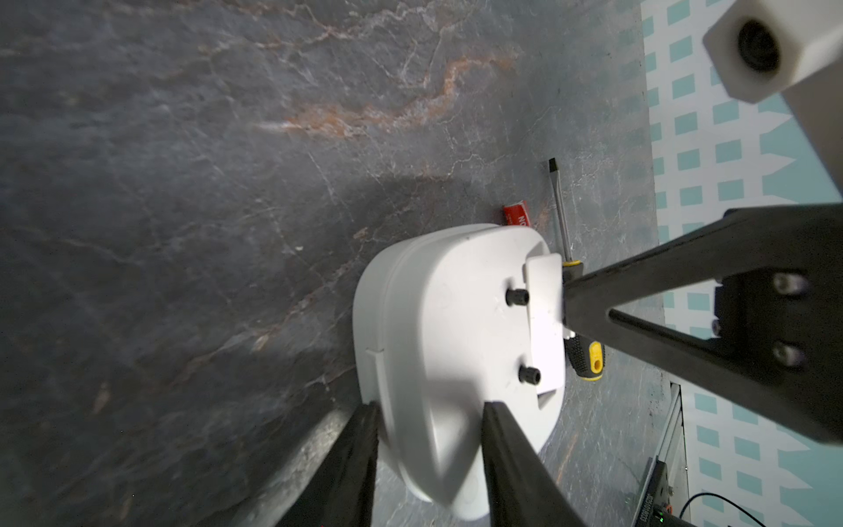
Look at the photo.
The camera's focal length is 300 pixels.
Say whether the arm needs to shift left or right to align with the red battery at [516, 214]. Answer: right
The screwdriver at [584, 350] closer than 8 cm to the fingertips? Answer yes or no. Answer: No.
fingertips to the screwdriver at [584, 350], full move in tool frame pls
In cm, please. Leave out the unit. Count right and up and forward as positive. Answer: (11.5, -6.6, 9.9)
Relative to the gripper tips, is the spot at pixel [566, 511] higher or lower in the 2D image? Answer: Lower.
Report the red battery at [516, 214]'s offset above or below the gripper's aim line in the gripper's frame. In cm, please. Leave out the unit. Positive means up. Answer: 2.9
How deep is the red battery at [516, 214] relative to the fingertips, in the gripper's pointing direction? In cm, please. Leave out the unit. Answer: 10.5
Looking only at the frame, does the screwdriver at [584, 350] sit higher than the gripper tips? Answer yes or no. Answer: Yes.
